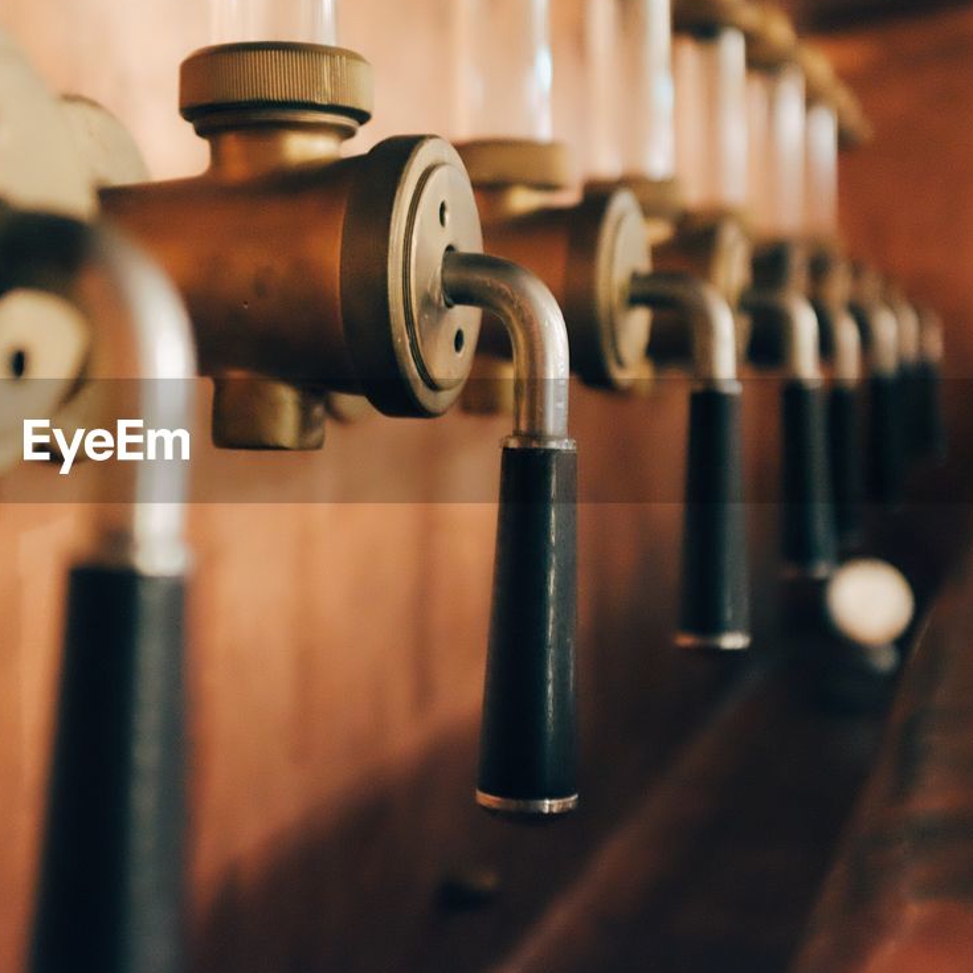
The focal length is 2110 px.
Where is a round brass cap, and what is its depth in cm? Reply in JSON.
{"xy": [274, 81], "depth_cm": 48.2}
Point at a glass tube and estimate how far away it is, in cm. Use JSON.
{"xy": [630, 78], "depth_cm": 88.3}
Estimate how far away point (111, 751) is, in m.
0.32
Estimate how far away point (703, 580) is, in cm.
57.2
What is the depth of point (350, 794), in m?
0.75
